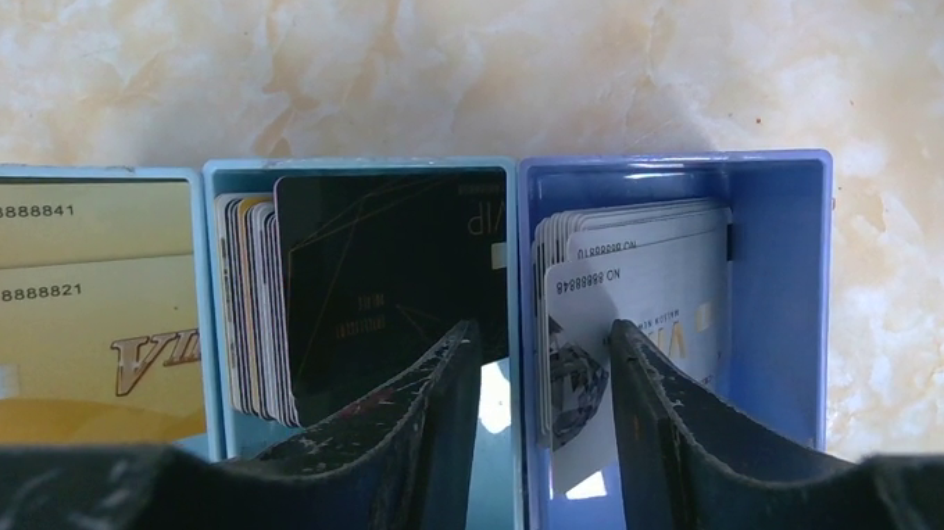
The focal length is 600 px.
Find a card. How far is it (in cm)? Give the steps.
Position in the image: (108, 219)
Edges: (82, 182), (82, 261)
Apparent span = 261 − 182 = 79 px
True span ≈ 2.1 cm
Distance = focal length × true span / apparent span = 600 × 2.1 / 79 = 15.9 cm
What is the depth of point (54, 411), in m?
0.15
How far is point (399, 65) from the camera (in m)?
0.21
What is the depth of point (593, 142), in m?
0.21
